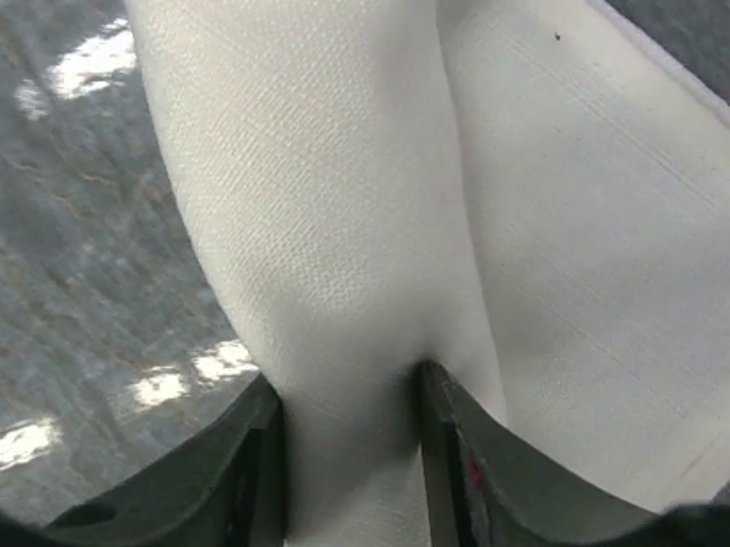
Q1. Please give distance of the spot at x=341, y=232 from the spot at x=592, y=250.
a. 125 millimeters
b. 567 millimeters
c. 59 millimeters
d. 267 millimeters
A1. c

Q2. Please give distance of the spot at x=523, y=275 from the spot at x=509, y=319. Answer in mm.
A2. 10 millimeters

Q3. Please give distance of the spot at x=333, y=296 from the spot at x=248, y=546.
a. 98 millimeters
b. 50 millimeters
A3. b

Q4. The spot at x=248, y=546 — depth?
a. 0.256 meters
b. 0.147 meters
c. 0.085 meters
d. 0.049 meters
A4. c

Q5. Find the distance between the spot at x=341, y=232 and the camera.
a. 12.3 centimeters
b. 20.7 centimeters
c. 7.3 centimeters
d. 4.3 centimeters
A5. a

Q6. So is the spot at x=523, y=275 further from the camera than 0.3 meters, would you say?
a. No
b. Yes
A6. a

